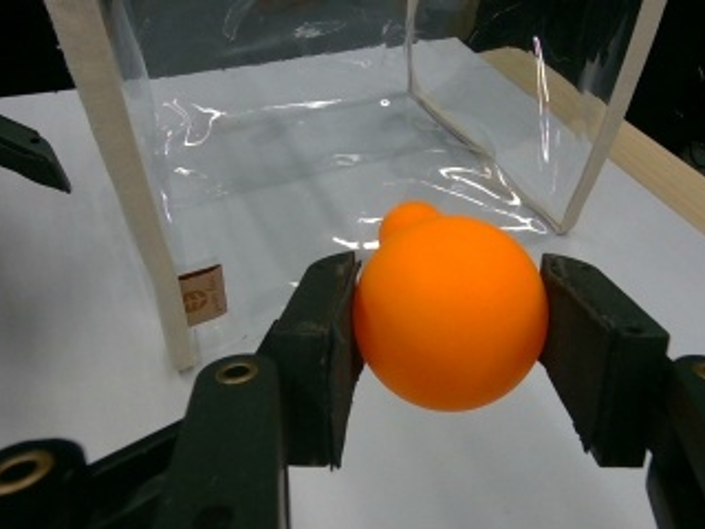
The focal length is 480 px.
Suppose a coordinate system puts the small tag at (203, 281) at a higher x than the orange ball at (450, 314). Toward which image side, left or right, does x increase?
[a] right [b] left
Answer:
[b] left
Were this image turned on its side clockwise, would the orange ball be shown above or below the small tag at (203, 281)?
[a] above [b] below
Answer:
[b] below
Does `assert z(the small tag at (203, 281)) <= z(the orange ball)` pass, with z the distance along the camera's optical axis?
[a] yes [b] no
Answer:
[b] no
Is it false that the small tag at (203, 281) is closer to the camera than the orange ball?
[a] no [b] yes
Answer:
[b] yes
